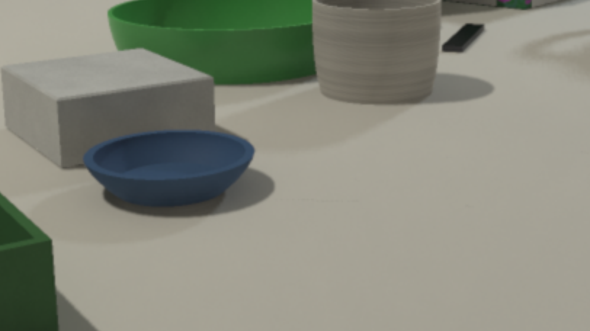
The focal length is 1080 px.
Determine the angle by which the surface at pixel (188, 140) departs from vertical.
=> 32 deg
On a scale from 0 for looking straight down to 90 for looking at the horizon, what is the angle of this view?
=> 72 deg
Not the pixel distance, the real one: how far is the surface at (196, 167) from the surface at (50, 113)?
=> 5.3 cm
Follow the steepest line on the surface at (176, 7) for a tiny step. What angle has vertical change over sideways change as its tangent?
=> 79 deg
